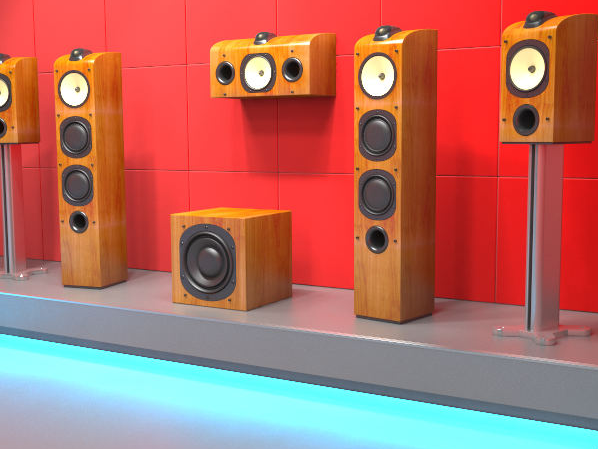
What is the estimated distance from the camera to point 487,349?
2793mm

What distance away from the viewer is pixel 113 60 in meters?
3.91

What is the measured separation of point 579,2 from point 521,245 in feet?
3.02

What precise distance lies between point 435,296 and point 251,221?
844 millimetres

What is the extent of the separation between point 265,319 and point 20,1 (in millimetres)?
2496

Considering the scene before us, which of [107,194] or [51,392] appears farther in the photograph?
[107,194]

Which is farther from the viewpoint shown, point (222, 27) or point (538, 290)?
point (222, 27)

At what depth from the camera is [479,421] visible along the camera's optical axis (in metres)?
2.87

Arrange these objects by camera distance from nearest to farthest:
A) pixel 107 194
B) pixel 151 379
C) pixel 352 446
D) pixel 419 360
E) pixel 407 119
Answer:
pixel 352 446 < pixel 419 360 < pixel 407 119 < pixel 151 379 < pixel 107 194

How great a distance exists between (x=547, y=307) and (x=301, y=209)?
1.31 meters

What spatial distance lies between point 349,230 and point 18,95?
65.1 inches

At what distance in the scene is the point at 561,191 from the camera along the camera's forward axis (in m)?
2.95

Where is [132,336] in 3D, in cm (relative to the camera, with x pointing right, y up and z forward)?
(-65, -44, 346)

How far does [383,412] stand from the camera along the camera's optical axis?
296cm

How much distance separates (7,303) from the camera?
380 centimetres

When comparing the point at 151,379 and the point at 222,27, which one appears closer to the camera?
the point at 151,379

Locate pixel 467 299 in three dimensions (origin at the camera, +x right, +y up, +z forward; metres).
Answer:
(0.68, -0.30, 3.58)

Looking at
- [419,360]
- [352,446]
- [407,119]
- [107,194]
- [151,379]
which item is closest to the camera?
[352,446]

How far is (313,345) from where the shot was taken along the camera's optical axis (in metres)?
3.05

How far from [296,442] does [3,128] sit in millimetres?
2461

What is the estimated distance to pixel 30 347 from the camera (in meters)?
3.86

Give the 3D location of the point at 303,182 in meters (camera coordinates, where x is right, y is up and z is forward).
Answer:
(0.02, 0.18, 3.92)

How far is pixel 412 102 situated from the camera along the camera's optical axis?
3.11m
